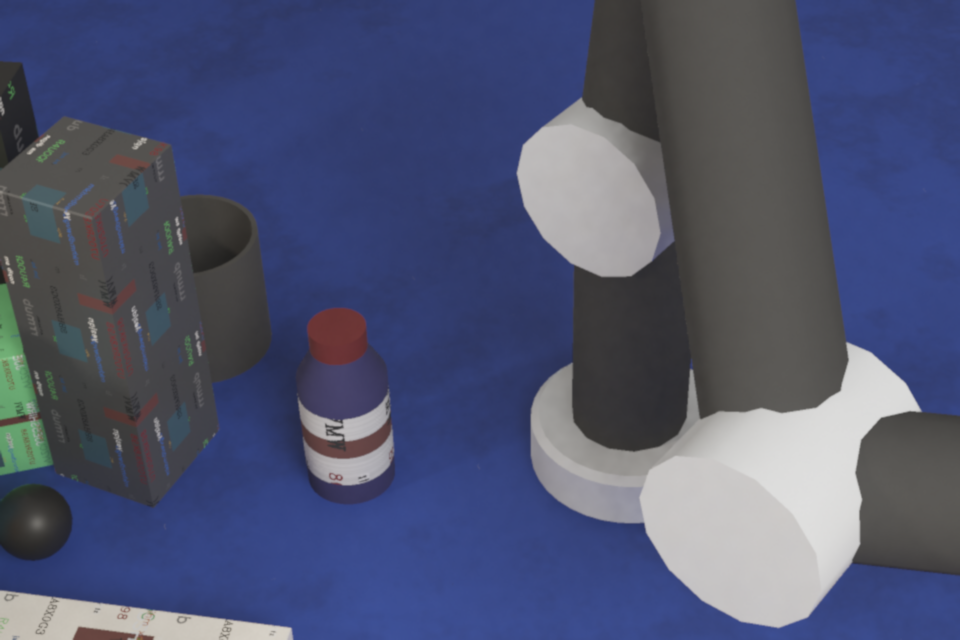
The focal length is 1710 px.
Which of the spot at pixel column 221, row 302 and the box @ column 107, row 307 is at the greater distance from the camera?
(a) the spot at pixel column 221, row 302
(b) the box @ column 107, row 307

a

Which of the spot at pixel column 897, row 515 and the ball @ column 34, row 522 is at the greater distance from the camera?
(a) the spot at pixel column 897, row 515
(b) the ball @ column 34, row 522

b

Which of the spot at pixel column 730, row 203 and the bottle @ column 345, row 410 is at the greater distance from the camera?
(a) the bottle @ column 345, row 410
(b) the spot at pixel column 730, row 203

a

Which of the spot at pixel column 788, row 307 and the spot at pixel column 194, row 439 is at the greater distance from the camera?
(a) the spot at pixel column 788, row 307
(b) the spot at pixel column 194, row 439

b

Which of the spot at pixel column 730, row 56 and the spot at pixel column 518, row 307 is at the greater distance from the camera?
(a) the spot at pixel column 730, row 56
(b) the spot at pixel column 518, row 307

b

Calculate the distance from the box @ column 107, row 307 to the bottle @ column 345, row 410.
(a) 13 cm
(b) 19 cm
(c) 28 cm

a

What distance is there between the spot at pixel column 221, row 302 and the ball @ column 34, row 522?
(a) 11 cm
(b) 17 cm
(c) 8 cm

b

